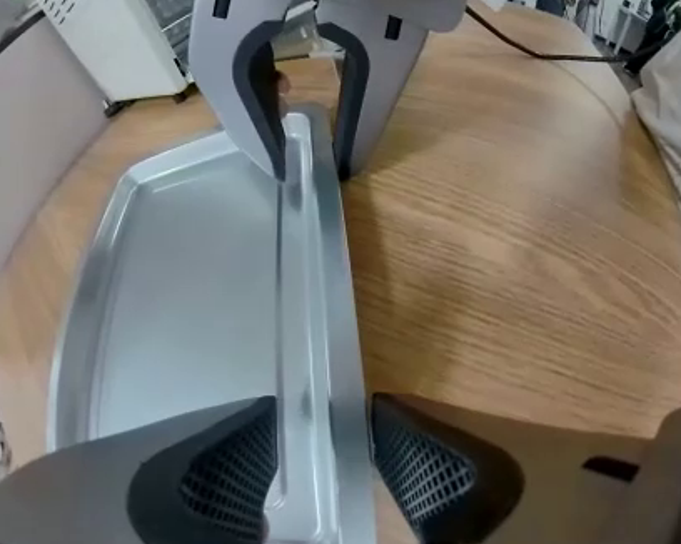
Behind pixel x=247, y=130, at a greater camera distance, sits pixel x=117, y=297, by 1.2 in.
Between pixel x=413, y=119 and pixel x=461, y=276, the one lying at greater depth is pixel x=413, y=119.
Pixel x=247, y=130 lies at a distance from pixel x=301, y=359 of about 4.6 in.
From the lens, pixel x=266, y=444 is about 3.7 in away.
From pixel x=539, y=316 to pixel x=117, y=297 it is 10.4 in.
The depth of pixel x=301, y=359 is 4.5 in.
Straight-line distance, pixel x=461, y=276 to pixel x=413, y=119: 5.4 in.
